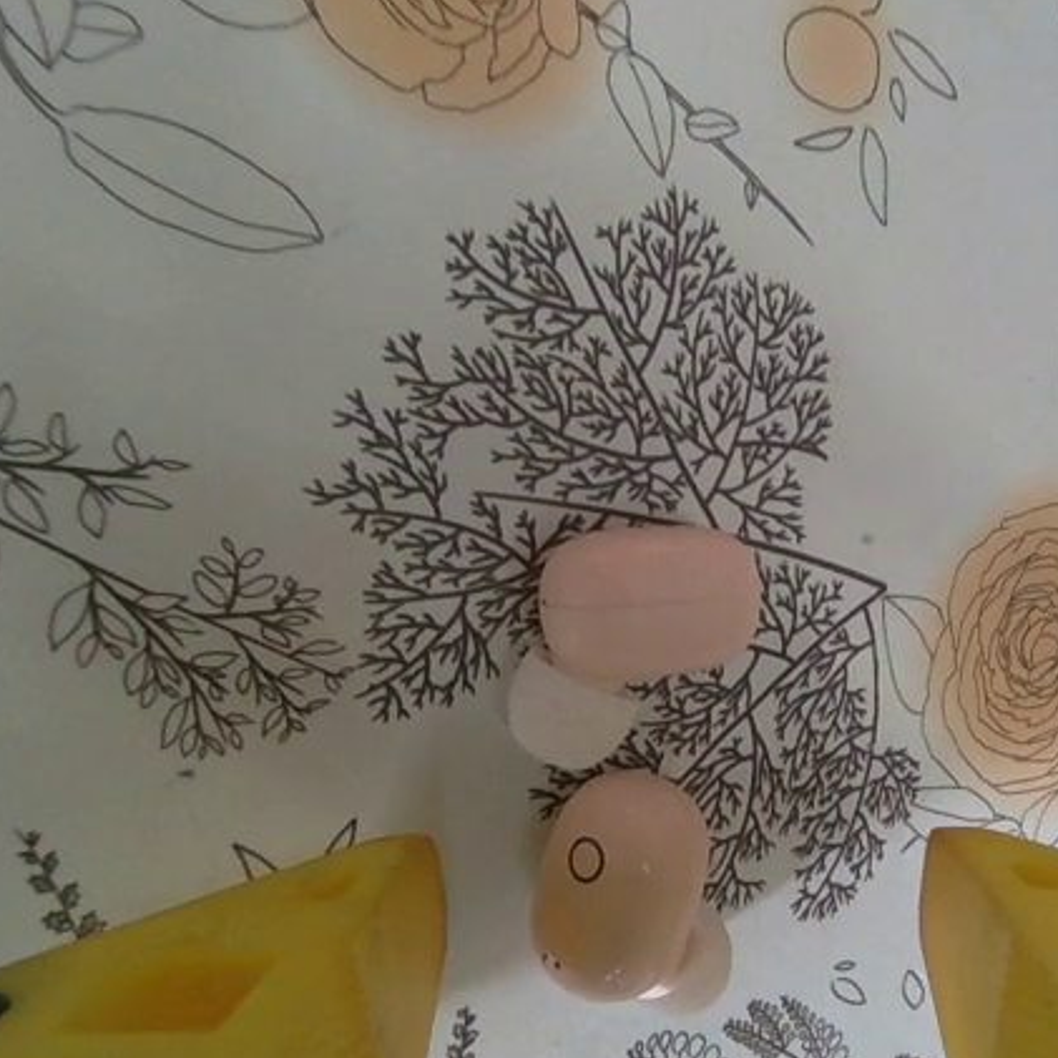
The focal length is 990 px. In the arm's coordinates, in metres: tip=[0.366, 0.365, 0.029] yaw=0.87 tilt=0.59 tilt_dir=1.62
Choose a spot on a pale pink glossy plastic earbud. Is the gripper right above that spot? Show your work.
Pale pink glossy plastic earbud: at (624, 928)
Going straight down, the gripper lands at: (685, 880)
Error right in the image ≈ -0.007 m
Error up in the image ≈ -0.003 m
Image right, in the arm's axes = (cos(yaw), sin(yaw)) = (cos(0.87), sin(0.87)) = (0.645, 0.764)
Image up, in the arm's axes = (-sin(yaw), cos(yaw)) = (-0.764, 0.645)
Move = error right × image right + error up × image up = -0.007 × (0.645, 0.764) + (-0.003) × (-0.764, 0.645) = (-0.002, -0.007) m
Target = tip + move = (0.366, 0.365) + (-0.002, -0.007) = (0.364, 0.358) m
Distance to move = √((-0.002)² + (-0.007)²) = 0.007 m
Lined up (within 0.02 m)? 0.007 < 0.02, so yes
